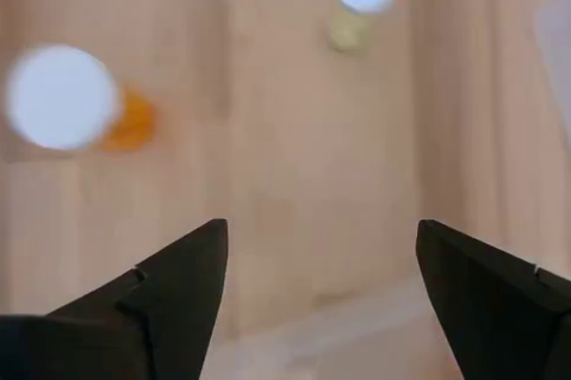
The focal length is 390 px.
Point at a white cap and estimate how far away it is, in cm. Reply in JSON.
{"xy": [63, 98], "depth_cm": 16.1}
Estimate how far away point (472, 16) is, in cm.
23.3
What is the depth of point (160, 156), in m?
0.229
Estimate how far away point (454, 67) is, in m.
0.232
